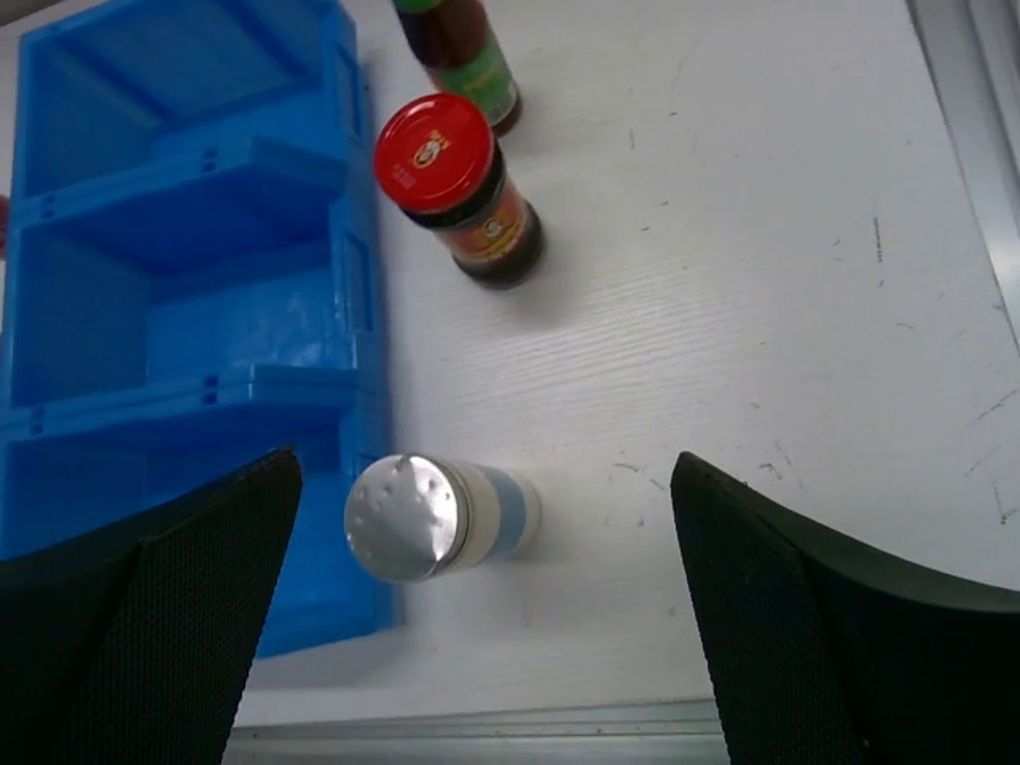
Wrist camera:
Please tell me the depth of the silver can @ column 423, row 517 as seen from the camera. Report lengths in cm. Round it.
28
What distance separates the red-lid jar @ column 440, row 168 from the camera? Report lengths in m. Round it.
0.32
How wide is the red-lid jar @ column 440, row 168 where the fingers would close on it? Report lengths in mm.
56
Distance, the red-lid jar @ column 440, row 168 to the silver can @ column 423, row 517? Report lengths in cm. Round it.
18
